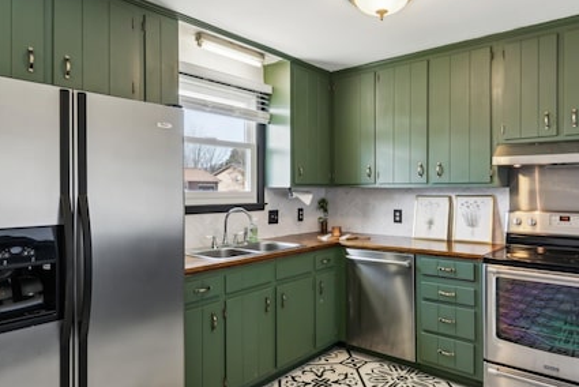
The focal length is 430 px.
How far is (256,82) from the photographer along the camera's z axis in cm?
357

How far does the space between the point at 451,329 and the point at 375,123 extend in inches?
70.6

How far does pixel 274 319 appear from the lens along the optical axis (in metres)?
3.01

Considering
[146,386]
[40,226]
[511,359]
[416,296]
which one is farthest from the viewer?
[416,296]

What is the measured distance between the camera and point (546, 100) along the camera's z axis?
281 cm

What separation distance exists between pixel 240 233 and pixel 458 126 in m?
1.89

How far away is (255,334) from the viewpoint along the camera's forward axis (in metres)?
2.87

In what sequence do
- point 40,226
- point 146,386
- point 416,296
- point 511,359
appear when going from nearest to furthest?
point 40,226 → point 146,386 → point 511,359 → point 416,296

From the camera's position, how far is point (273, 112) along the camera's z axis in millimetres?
3695

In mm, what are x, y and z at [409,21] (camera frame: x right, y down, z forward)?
(787, -1124, 2780)

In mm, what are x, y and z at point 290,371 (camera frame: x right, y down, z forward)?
(17, 1324, 3198)

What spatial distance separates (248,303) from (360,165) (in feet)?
5.42

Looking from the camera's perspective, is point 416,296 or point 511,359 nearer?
point 511,359

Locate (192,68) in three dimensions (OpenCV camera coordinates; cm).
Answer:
(-66, -86, 303)

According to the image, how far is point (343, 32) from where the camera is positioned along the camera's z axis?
3005mm

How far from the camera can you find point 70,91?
1.81 meters

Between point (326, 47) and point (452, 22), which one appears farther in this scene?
point (326, 47)

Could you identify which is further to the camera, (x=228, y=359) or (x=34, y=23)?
(x=228, y=359)

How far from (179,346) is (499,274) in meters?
1.96

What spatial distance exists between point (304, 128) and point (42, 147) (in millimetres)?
2299

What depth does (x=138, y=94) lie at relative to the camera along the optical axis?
251 centimetres

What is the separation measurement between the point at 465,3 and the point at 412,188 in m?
1.62

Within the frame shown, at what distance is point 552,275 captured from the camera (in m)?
2.44
